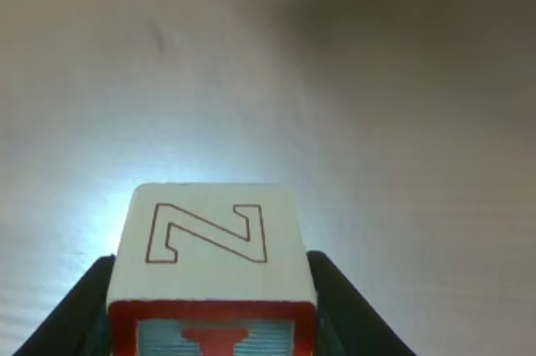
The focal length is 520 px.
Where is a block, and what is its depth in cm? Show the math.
Position in the image: (213, 296)
Edges: (110, 288), (313, 288)
Apparent size = 313 − 110 = 203 px
Real size ≈ 3.0 cm
Distance from the camera = focal length × real size / apparent size = 520 × 3.0 / 203 = 7.7 cm
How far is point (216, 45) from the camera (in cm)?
18.2
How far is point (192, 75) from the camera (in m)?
0.185
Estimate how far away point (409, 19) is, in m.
0.170
